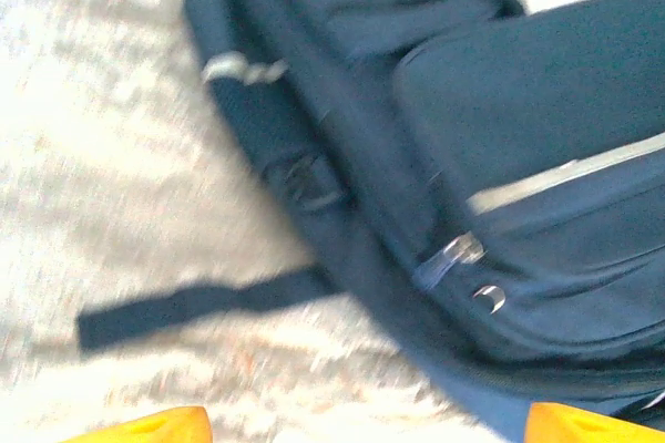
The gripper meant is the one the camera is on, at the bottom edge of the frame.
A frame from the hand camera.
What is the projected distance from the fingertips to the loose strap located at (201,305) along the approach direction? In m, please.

0.156 metres

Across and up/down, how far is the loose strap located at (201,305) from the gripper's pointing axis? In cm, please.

left by 9.6 centimetres / down by 6.6 centimetres

